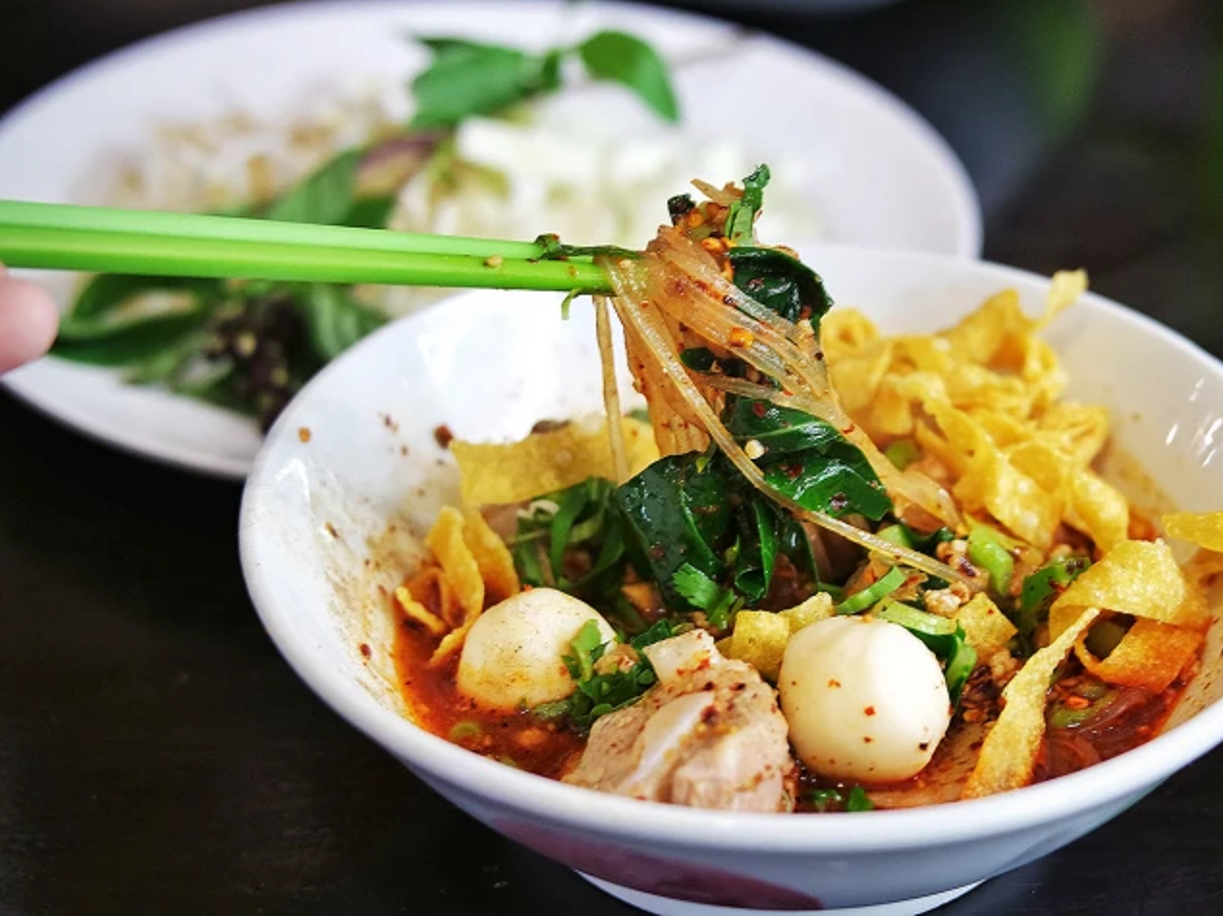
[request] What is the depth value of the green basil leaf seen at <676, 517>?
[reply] The distance from the camera to the green basil leaf seen at <676, 517> is 33.6 centimeters.
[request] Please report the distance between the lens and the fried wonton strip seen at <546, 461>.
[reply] The fried wonton strip seen at <546, 461> appears at a camera distance of 35.9 centimeters.
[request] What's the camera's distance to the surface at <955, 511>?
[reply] Seen from the camera, the surface at <955, 511> lies at a depth of 35.2 centimeters.
